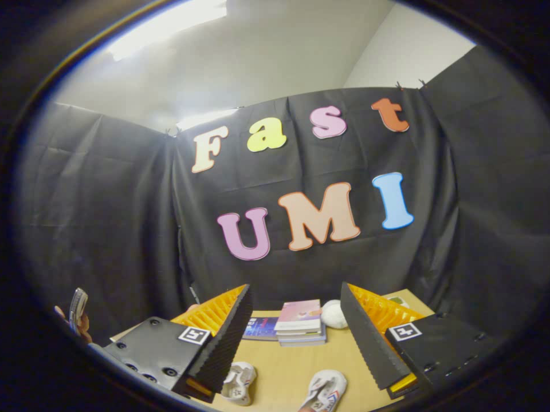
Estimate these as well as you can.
Please report the distance between the lens and the surface at <192, 194>. I need it in centimetres. Round it. Answer in a sentence.
As far as I can tell, the surface at <192, 194> is 115 centimeters from the camera.
What's the distance to the surface at <162, 109> from the camera position (centimetres)? Round it. Answer in a sentence.
The camera is separated from the surface at <162, 109> by 176 centimeters.
What's the z-distance of the surface at <192, 163> from the camera (centimetres)? Round it. Answer in a sentence.
In this image, the depth of the surface at <192, 163> is roughly 120 centimeters.
Can you tell how far the surface at <211, 106> is from the camera (centimetres)? Round it. Answer in a sentence.
The surface at <211, 106> has a depth from the camera of 206 centimeters.
For this image, determine the depth of the surface at <248, 108>. I need it in centimetres. Round it. Answer in a sentence.
The distance between the lens and the surface at <248, 108> is 115 centimeters.
Which of the surface at <376, 250> or the surface at <232, 85> is the shorter distance from the camera? Answer in a sentence.
Between the surface at <232, 85> and the surface at <376, 250>, the nearer to the camera turns out to be the surface at <376, 250>.
